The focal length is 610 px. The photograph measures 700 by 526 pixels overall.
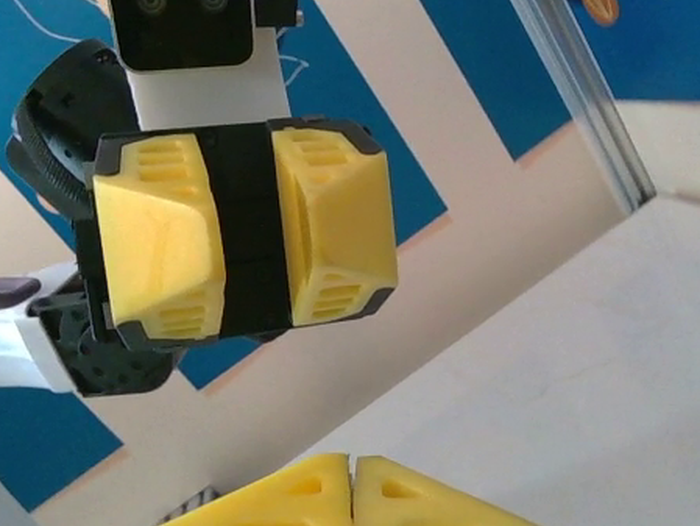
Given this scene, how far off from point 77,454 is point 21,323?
58.4 cm

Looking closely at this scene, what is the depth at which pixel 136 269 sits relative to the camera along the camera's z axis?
0.132 meters

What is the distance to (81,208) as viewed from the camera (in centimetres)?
27.3

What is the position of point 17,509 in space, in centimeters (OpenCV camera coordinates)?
(-26.4, 19.6, 48.0)

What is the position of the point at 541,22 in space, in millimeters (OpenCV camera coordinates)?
(238, -298, 759)

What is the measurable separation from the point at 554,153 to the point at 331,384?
43.7 cm

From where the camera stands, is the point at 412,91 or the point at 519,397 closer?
the point at 519,397

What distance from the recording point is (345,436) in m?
0.768

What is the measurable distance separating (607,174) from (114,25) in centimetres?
79.0

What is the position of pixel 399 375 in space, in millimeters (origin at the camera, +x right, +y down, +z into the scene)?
(70, 159, 866)

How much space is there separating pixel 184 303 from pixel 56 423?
0.773m

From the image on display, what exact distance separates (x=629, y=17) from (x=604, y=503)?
498 millimetres

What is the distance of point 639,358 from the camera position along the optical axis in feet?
1.907

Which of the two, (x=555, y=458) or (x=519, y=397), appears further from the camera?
(x=519, y=397)

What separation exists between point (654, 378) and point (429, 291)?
13.51 inches

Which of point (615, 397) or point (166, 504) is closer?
point (615, 397)

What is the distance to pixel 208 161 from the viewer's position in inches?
7.60

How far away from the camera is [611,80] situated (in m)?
0.761

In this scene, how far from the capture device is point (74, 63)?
0.250m

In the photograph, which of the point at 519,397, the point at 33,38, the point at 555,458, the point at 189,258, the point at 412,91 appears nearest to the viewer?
the point at 189,258

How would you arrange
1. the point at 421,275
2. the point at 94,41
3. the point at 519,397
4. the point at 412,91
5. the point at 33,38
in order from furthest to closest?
the point at 421,275 > the point at 412,91 > the point at 33,38 > the point at 519,397 > the point at 94,41

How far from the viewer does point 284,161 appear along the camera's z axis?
0.501 ft

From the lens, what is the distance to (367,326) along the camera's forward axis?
2.754 feet
